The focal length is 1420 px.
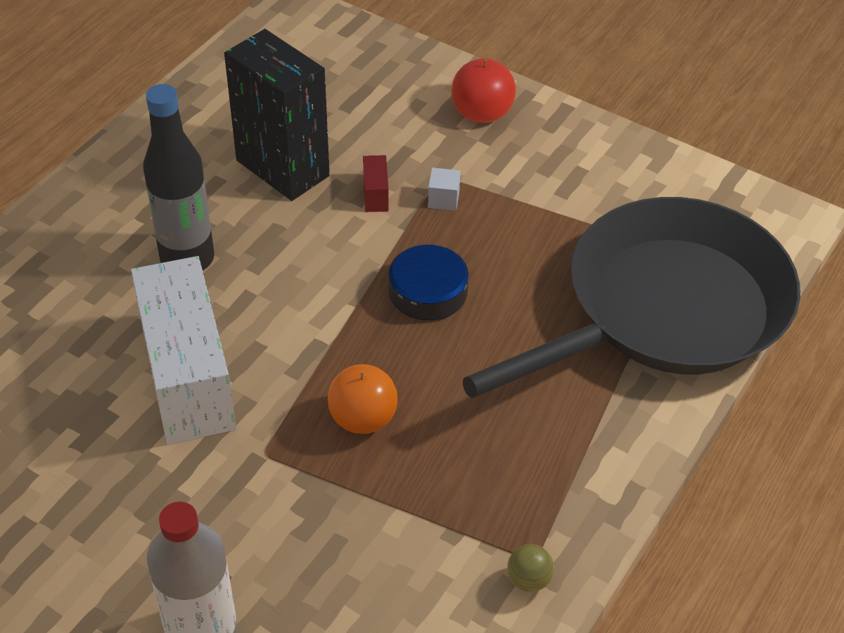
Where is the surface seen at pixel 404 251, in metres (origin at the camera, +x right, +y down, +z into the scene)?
(-0.019, -0.070, 1.523)

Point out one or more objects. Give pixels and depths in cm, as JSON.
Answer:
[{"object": "ball", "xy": [530, 567], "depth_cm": 126.7}, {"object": "bottle", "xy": [190, 574], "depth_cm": 114.5}]

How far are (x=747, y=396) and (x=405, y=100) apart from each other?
1.01 m

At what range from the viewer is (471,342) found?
1.49 metres

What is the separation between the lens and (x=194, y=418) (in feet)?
4.52

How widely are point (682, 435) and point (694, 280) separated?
20.7cm

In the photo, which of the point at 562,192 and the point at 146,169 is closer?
the point at 146,169

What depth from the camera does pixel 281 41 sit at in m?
1.55

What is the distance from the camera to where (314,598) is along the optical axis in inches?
50.72

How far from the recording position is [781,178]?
282.0cm

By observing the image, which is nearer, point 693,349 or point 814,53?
point 693,349

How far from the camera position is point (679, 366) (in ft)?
4.68

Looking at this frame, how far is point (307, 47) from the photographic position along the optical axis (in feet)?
5.92

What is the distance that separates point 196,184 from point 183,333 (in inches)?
6.86

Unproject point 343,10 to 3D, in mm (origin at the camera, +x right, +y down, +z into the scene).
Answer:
(-103, -400, 1855)

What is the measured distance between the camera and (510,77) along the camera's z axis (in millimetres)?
1682

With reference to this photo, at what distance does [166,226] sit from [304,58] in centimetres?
23.7

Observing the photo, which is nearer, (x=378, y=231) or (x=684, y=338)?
(x=684, y=338)
